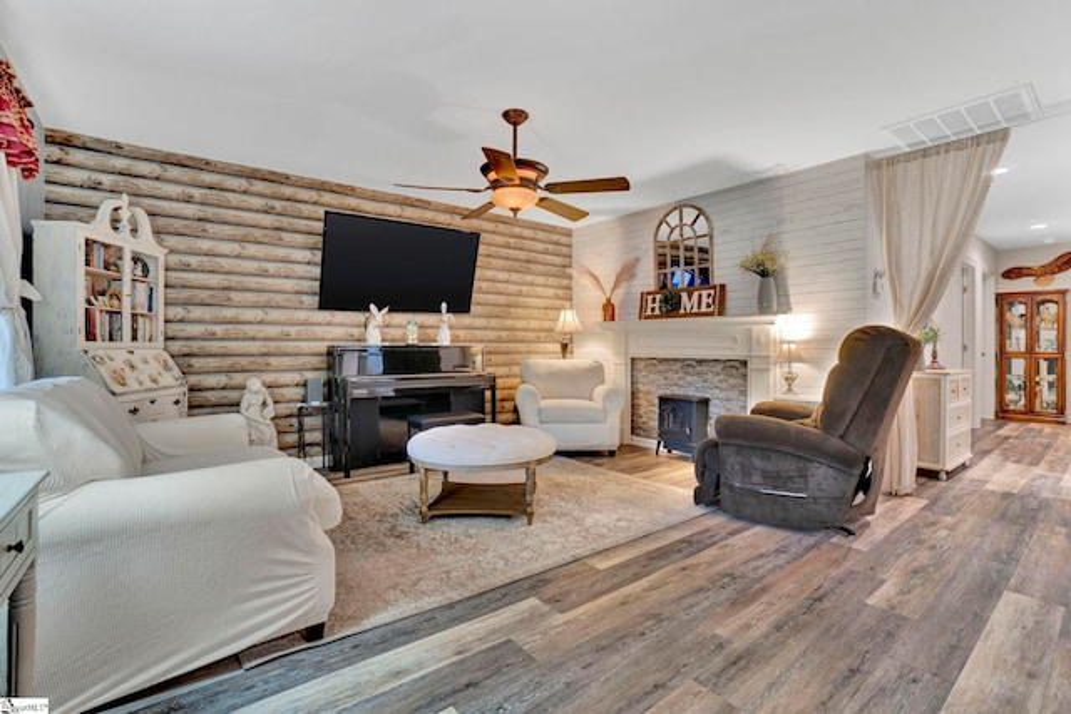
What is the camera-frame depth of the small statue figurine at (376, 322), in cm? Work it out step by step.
Opposite edges: (376, 305), (368, 344)
True size across the line of sight ~ 38.0 cm
Apparent size = sqrt((376 - 368)**2 + (344 - 305)**2) = 40 px
Focal length ~ 510 px
Distance from the camera = focal length * true size / apparent size = 510 * 38.0 / 40 = 484.5 cm
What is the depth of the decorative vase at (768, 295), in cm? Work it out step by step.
Opposite edges: (767, 276), (767, 315)
True size across the line of sight ~ 33.1 cm
Apparent size = 315 - 276 = 39 px
Distance from the camera = focal length * true size / apparent size = 510 * 33.1 / 39 = 432.8 cm
